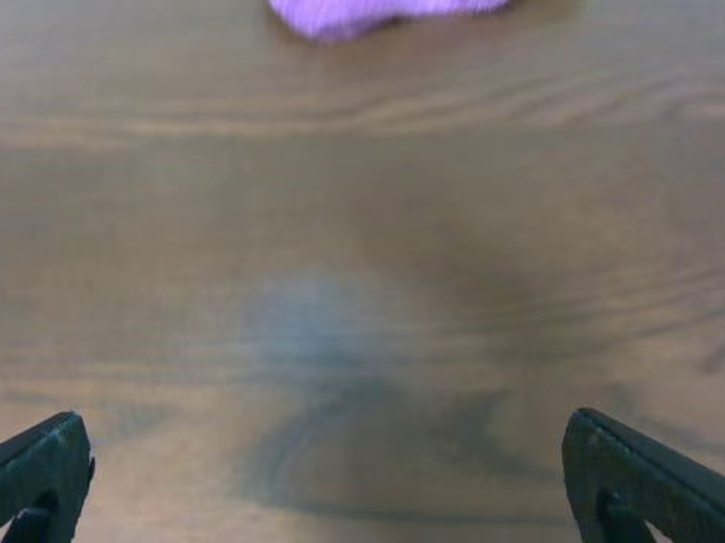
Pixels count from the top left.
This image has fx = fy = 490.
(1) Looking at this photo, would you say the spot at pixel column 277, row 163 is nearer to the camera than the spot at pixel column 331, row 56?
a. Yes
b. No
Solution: a.
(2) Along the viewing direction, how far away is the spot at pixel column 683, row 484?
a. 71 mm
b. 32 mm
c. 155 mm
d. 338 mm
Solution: a.
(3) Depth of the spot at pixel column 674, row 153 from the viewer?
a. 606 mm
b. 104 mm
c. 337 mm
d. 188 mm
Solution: c.
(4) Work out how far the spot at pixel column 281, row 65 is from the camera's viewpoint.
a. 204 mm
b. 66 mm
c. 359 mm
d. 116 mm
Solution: c.
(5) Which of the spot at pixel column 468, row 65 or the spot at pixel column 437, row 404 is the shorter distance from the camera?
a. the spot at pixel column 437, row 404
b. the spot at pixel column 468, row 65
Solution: a.
